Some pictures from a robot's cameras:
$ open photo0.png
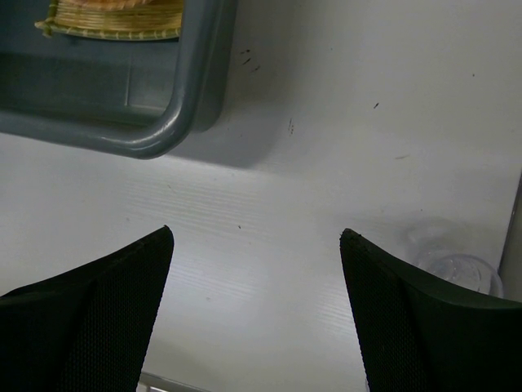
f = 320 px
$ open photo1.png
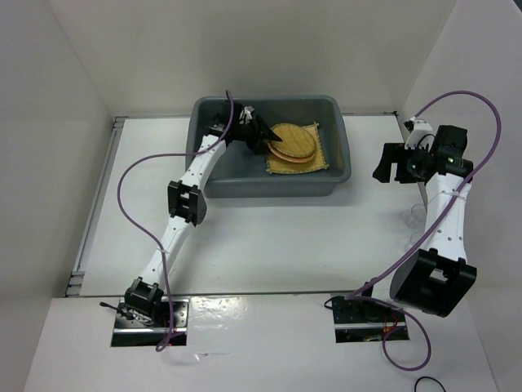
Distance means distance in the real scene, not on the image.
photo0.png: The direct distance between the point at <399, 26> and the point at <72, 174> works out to 16.6 in.
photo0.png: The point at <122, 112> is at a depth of 14.9 in.
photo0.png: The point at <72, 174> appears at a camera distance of 16.1 in.
